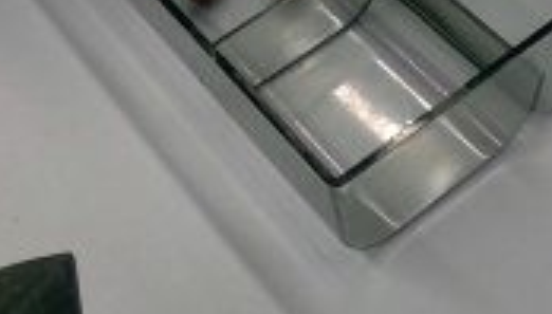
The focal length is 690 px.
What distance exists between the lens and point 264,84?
20.2cm

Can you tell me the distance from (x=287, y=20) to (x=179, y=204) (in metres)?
0.07

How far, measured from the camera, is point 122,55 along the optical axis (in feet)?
0.72

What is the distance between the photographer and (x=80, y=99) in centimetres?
21.4

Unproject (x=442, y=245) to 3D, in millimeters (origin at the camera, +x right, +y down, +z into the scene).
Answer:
(42, 22, 170)

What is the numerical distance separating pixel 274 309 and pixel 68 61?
0.10 m

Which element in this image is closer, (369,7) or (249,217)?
(249,217)

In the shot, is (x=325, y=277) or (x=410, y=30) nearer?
(x=325, y=277)

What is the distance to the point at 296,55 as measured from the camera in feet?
0.68

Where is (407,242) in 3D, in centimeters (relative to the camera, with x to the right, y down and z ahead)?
(3.4, 2.2, 17.2)

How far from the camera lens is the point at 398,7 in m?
0.21

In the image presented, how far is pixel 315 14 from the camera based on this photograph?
213mm

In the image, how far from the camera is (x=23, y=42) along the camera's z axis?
0.23m

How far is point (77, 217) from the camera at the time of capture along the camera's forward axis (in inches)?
7.61

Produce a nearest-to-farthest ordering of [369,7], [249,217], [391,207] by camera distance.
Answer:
[391,207] < [249,217] < [369,7]

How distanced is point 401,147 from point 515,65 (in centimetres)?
3.2

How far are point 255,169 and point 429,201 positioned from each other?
4.9cm

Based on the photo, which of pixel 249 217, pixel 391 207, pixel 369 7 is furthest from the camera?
pixel 369 7

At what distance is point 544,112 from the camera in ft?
0.60

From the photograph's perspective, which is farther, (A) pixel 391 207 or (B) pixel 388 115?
(B) pixel 388 115

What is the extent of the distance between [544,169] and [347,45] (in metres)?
0.07

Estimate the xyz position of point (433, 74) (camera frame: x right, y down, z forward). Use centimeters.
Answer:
(4.5, -2.3, 19.4)

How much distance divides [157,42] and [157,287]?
7.9 centimetres
